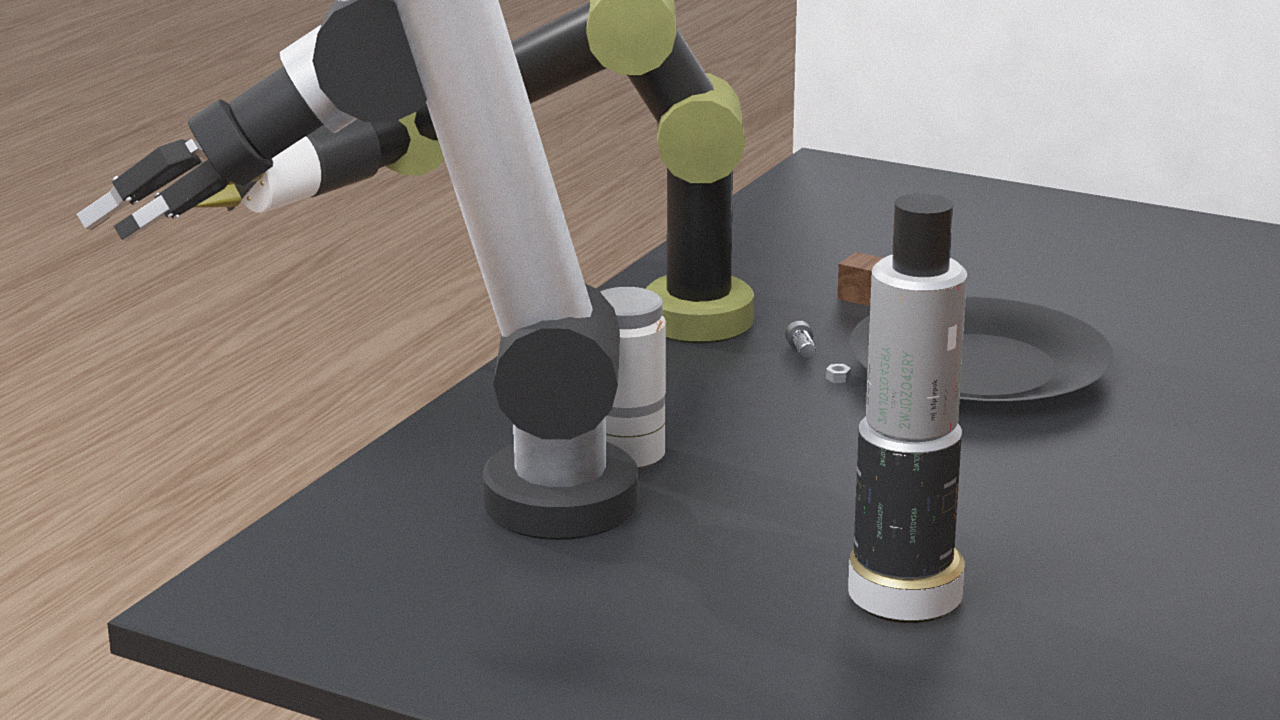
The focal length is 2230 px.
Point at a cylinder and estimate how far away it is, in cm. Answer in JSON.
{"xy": [922, 235], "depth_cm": 152.8}
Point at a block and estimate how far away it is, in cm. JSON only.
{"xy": [856, 278], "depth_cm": 218.8}
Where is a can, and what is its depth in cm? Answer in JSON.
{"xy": [906, 504], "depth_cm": 159.4}
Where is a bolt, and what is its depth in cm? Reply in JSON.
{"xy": [801, 338], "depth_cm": 207.1}
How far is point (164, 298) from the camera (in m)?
4.11
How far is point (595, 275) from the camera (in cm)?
420.8
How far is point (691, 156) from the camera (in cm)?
203.8
